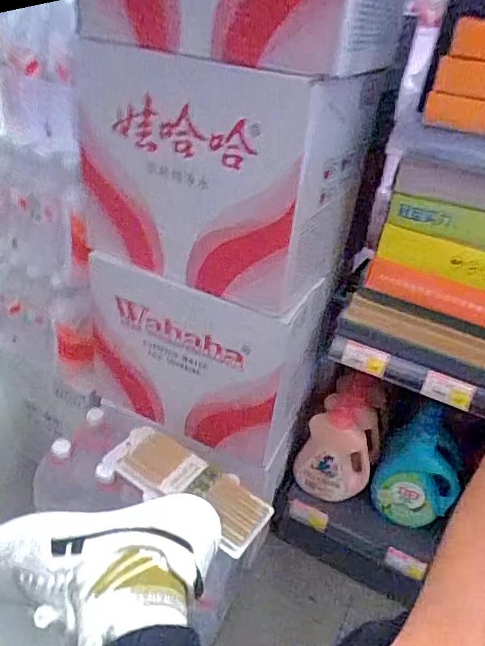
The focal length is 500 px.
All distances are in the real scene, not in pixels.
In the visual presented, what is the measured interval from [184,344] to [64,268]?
278mm

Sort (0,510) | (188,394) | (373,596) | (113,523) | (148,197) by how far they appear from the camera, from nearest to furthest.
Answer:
(113,523), (148,197), (188,394), (373,596), (0,510)

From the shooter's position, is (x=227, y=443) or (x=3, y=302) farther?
(x=3, y=302)

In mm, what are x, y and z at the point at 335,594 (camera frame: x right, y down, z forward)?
(190, 555, 1031)

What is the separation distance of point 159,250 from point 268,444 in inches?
15.54

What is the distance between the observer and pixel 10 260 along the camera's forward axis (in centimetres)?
94.4

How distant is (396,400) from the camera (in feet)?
3.33

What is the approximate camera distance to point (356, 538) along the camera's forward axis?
3.313 ft

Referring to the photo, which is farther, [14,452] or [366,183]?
[14,452]

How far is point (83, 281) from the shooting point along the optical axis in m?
0.92

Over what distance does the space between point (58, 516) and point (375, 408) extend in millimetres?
663

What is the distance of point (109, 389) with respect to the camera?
3.157 feet

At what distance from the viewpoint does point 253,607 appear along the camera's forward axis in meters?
1.01

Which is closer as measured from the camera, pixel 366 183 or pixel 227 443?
pixel 227 443

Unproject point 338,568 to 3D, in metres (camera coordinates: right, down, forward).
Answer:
(0.197, 0.505, 1.038)

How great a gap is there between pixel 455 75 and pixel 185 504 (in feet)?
1.95

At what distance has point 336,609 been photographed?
1.02m

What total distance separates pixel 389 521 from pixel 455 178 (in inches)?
26.54

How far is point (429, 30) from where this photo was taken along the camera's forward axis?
94.2 centimetres

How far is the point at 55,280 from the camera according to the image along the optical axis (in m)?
0.94

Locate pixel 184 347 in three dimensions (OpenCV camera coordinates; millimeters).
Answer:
(-97, 41, 837)

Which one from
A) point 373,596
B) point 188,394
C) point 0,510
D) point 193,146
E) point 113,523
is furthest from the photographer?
point 0,510

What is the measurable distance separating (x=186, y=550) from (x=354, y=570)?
0.67 metres
